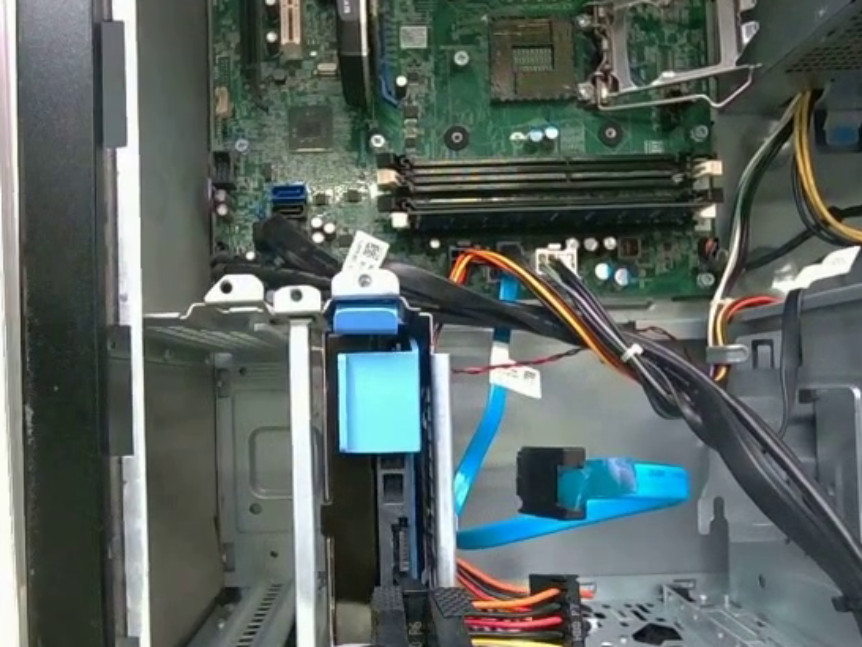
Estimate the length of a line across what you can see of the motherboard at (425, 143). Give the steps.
True size ≈ 24.5 cm
Edge pixels: (212, 143), (711, 143)
Size in the image = 711 − 212 = 499 px
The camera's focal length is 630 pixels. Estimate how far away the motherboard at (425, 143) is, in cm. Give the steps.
Depth = focal length × true size / size in the image = 630 × 24.5 / 499 = 30.9 cm
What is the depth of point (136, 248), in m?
0.156
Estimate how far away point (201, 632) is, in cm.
25.2
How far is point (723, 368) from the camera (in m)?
0.278
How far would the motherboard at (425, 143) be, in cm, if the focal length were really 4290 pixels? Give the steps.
Depth = focal length × true size / size in the image = 4290 × 24.5 / 499 = 210.6 cm
